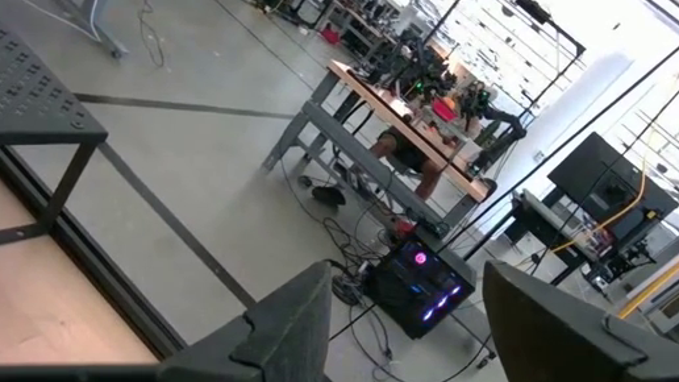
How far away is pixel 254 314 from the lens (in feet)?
0.246

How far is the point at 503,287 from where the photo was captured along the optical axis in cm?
9.0

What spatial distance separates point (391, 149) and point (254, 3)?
374.6 centimetres

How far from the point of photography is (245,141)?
302.4 centimetres

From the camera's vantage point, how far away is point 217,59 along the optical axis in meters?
3.968

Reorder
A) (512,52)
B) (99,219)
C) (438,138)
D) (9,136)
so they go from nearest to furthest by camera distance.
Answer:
(9,136) < (99,219) < (438,138) < (512,52)

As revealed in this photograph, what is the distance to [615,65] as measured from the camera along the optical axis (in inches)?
136.22

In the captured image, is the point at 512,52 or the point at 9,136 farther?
the point at 512,52

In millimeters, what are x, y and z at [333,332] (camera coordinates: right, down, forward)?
(-25, 688, 2041)

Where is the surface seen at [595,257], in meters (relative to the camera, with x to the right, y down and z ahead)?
(1.484, 0.384, 2.340)

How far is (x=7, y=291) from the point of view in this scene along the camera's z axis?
1.205 ft

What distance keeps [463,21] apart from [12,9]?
3.026 m

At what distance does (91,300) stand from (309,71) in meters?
5.108

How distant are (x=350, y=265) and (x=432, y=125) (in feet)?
3.585

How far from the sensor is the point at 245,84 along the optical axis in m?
3.914

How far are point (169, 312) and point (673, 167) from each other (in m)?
4.941

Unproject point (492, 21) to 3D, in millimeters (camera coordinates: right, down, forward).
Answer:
(1244, -1365, 3380)

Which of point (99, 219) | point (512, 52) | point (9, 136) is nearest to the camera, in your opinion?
point (9, 136)

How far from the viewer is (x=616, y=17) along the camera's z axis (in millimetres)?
3467

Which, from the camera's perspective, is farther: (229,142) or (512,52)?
(512,52)

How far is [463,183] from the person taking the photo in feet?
8.147

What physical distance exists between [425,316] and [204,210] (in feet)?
4.479

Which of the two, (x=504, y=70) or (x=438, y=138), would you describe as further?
(x=504, y=70)
